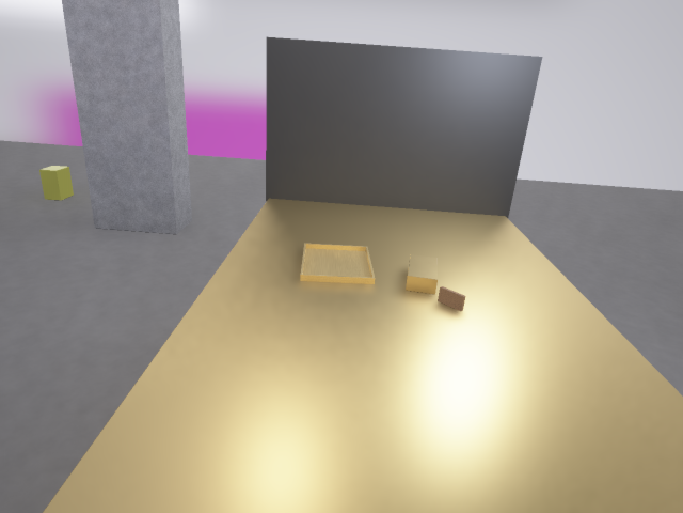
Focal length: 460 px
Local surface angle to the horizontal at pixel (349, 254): 2 deg
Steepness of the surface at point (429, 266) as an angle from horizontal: 0 deg
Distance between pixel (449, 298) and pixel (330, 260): 34.4cm
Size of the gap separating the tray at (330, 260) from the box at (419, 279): 7.5cm
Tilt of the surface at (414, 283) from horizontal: 90 deg
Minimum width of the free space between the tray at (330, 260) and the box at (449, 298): 15.5cm
